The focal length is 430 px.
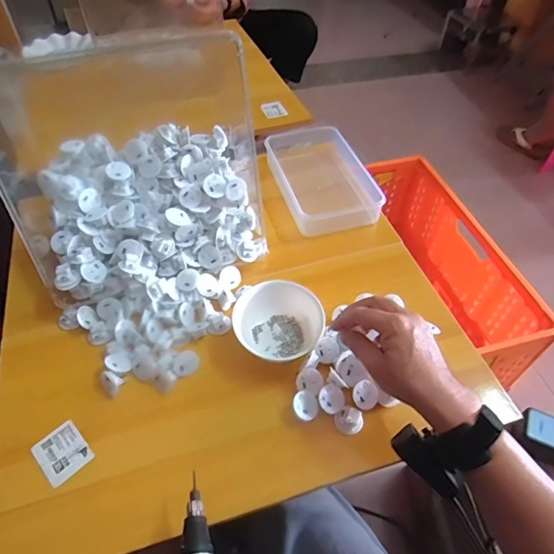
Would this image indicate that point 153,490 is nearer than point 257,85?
Yes

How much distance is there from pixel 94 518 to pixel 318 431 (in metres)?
0.257

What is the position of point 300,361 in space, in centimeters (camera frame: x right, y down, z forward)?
(3.0, 10.8, 54.9)

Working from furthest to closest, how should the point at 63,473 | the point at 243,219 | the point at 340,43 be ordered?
the point at 340,43
the point at 243,219
the point at 63,473

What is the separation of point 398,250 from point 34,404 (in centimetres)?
54.6

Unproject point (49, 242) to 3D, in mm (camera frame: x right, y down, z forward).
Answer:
(-309, -47, 574)

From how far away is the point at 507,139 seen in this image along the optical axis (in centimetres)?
158.3

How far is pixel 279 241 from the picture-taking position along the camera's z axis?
27.01 inches

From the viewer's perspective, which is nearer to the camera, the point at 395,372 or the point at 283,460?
the point at 395,372

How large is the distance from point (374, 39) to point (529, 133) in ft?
3.264

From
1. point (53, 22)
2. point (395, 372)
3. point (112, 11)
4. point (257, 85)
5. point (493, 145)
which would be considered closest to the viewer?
point (395, 372)

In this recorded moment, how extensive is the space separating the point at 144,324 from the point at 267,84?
68.4 centimetres

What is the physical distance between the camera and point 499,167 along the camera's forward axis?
1.498m

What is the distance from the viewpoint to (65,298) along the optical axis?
0.575 metres

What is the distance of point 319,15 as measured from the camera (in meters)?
2.435

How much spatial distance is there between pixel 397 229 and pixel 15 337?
105.4cm

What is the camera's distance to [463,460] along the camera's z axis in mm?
399

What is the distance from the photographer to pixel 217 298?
603mm

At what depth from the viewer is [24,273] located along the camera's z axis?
604mm

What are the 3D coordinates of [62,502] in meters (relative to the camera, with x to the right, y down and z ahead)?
(-0.226, 0.238, 0.447)

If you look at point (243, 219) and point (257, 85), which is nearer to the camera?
point (243, 219)

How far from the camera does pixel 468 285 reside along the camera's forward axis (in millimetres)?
1072

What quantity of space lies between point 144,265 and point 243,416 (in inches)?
9.58
